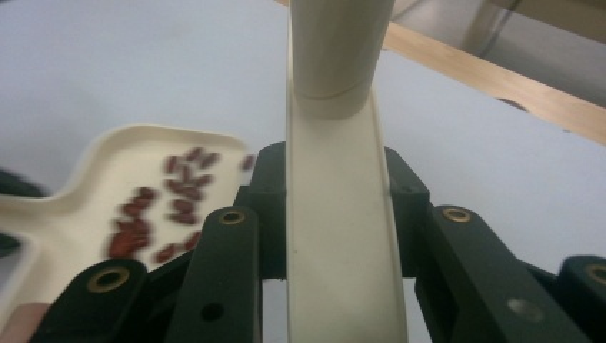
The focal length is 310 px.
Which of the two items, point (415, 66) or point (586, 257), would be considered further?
point (415, 66)

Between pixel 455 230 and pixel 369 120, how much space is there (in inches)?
1.52

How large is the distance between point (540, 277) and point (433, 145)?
228 millimetres

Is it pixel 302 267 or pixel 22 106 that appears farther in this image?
pixel 22 106

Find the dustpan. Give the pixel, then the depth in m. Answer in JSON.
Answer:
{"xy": [86, 207], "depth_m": 0.219}

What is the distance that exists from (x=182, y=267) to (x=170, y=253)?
0.152m

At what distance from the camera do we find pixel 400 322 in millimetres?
67

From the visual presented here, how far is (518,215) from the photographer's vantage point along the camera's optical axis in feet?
0.780

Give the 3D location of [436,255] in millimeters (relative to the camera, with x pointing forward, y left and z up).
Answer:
(69, -30, -19)

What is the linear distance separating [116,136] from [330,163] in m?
0.228

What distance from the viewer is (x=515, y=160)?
0.889 ft

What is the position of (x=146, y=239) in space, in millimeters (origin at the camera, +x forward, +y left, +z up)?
(210, 106, -46)

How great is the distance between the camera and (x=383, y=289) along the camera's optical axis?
0.070 metres

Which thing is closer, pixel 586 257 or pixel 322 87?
pixel 586 257

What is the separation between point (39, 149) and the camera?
251 millimetres

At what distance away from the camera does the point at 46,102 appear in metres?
0.283

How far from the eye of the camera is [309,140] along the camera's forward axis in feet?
0.288

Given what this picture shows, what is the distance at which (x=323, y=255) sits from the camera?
2.88 inches
